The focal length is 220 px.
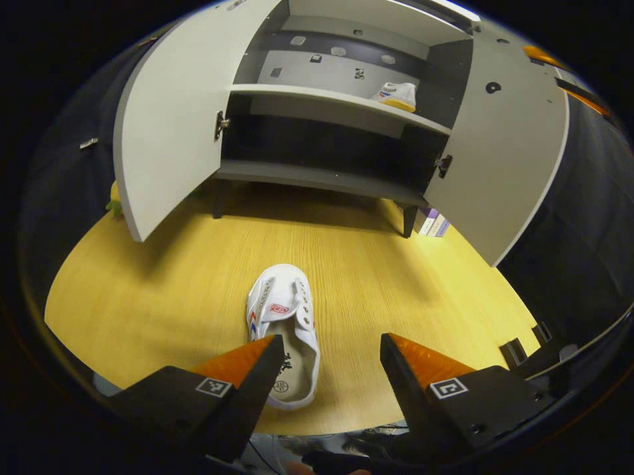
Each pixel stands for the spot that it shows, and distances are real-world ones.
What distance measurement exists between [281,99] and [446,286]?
2.401ft

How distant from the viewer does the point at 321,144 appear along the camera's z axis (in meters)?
0.624

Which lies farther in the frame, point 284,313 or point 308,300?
point 308,300

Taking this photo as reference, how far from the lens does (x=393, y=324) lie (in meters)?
0.294

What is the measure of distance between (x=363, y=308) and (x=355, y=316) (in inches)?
0.94

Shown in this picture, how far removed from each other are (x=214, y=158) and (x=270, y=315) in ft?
1.037

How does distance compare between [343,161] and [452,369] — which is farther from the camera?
[343,161]

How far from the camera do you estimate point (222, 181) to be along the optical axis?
405mm

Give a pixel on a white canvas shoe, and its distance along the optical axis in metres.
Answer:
[284, 329], 0.225 metres

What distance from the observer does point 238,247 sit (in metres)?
0.387

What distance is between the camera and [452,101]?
325 mm

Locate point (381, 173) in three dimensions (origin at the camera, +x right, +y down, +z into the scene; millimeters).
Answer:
(174, -203, 545)

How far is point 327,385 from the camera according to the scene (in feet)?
0.656

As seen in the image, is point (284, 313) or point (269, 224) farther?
point (269, 224)

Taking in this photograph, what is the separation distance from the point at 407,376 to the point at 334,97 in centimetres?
42.6

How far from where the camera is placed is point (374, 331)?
11.02 inches

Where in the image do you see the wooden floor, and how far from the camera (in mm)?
(176, 291), 274 mm

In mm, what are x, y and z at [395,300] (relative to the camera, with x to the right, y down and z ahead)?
(136, 124, 338)

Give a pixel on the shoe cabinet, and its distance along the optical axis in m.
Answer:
(335,98), 0.302 m

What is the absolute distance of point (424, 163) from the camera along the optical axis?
45.0cm
